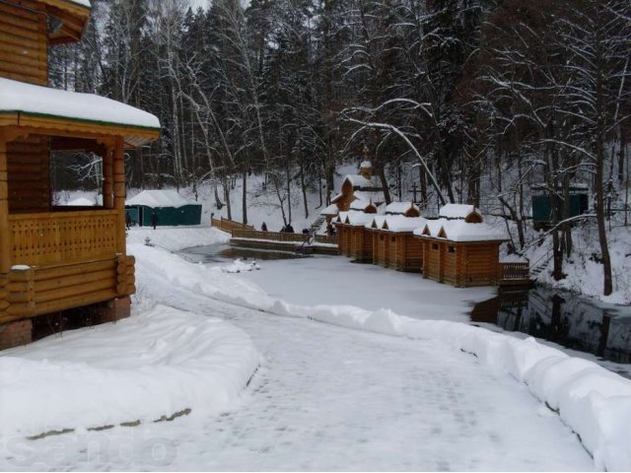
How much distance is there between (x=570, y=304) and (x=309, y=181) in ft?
96.4

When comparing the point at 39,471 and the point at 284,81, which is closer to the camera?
the point at 39,471

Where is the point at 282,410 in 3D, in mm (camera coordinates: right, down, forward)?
(-396, 2085, 6715)

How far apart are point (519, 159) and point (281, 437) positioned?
24811 millimetres

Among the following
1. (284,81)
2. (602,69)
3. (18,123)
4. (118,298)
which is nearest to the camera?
(18,123)

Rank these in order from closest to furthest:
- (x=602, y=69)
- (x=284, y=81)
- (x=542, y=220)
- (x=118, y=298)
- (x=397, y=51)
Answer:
(x=118, y=298)
(x=602, y=69)
(x=542, y=220)
(x=397, y=51)
(x=284, y=81)

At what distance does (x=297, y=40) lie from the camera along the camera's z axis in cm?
4400

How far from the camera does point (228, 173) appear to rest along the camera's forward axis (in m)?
48.5

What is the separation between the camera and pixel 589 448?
545cm

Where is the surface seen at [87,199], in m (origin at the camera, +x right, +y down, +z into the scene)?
(-17.06, -2.76, 41.88)

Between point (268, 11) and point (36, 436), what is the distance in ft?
151

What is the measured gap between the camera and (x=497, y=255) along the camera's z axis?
939 inches

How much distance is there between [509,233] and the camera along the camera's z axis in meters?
27.5

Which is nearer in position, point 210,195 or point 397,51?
point 397,51

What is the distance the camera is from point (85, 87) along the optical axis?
47500 millimetres

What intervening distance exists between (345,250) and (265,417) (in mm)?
28041

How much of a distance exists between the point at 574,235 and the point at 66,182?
43752mm

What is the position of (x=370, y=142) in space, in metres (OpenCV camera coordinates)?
(3.64, -6.26, 37.25)

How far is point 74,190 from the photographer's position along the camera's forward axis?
5197cm

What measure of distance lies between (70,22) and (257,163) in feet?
120

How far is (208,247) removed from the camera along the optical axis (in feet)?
128

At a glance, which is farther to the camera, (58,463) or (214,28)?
(214,28)

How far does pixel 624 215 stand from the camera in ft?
87.9
